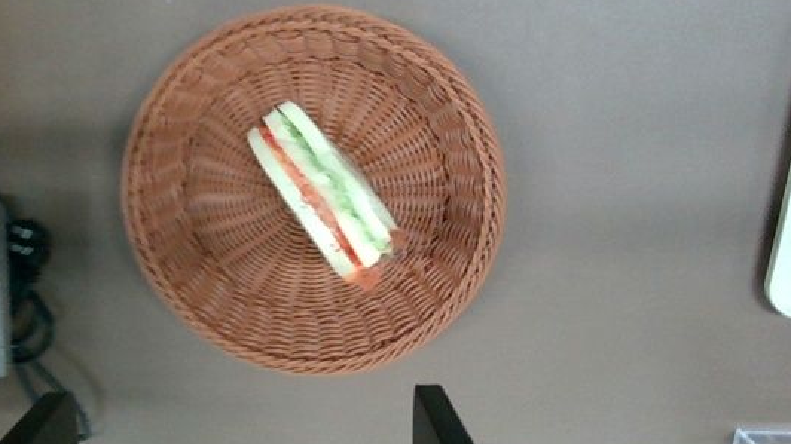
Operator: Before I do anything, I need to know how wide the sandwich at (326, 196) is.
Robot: Probably around 53 millimetres.
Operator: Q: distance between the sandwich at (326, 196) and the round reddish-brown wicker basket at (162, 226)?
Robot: Around 155 millimetres, point to point.
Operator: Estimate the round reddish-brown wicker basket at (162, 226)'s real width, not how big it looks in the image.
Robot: Something like 287 millimetres.
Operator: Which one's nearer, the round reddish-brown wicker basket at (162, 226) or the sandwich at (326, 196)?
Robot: Should be the sandwich.
